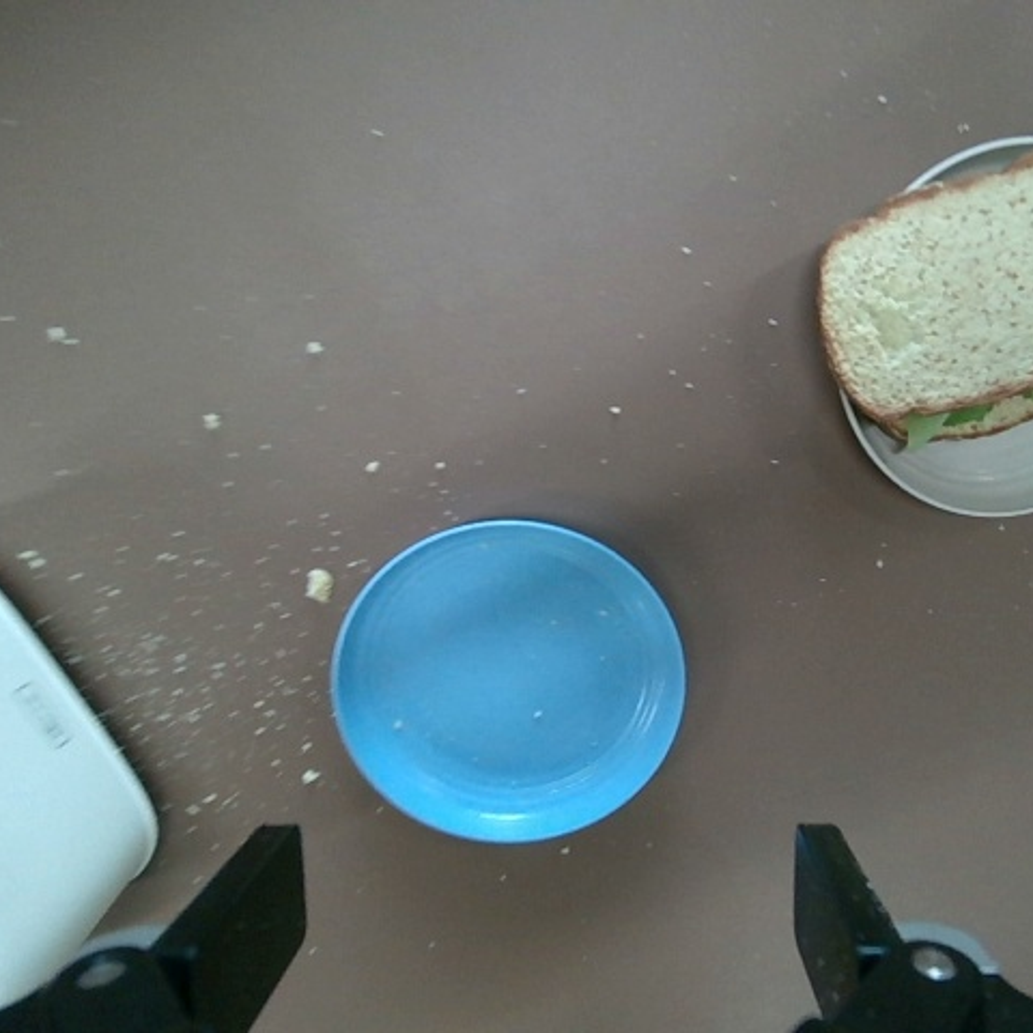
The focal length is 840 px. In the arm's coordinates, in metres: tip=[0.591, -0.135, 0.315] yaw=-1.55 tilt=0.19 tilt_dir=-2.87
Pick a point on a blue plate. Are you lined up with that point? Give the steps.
Blue plate: at (508, 676)
Going straight down, the gripper lands at: (559, 487)
Error right in the image ≈ -0.033 m
Error up in the image ≈ -0.111 m
Image right, in the arm's axes = (cos(yaw), sin(yaw)) = (cos(-1.55), sin(-1.55)) = (0.021, -1.000)
Image up, in the arm's axes = (-sin(yaw), cos(yaw)) = (1.000, 0.021)
Move = error right * image right + error up * image up = -0.033 * (0.021, -1.000) + (-0.111) * (1.000, 0.021) = (-0.112, 0.031) m
Goal = tip + move = (0.591, -0.135) + (-0.112, 0.031) = (0.479, -0.104) m
Length of the move = sqrt((-0.112)^2 + 0.031^2) = 0.116 m
Lined up (within 0.02 m)? 0.116 >= 0.02, so no
